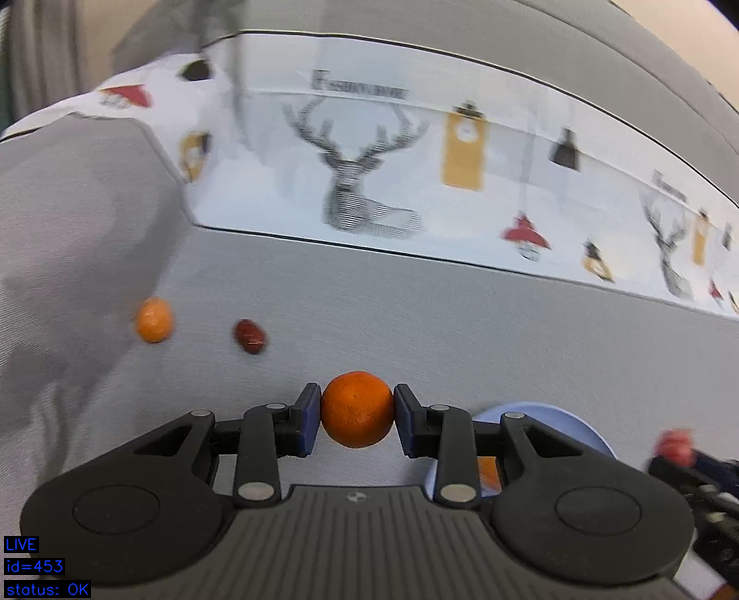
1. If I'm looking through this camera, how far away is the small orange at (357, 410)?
About 0.137 m.
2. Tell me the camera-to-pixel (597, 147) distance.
0.407 m.
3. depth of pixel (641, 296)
Pixel (641, 296) sits about 0.417 m away.
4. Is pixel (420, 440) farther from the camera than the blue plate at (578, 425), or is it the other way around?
My answer is the blue plate at (578, 425).
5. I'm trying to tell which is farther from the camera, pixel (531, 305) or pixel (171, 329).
Pixel (531, 305) is further.
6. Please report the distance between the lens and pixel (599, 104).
About 0.374 m from the camera.
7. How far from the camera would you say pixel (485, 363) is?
That's 0.304 m.
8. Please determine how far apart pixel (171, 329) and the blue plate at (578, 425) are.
0.370 m or so.
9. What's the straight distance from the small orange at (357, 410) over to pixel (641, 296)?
My estimate is 0.542 m.
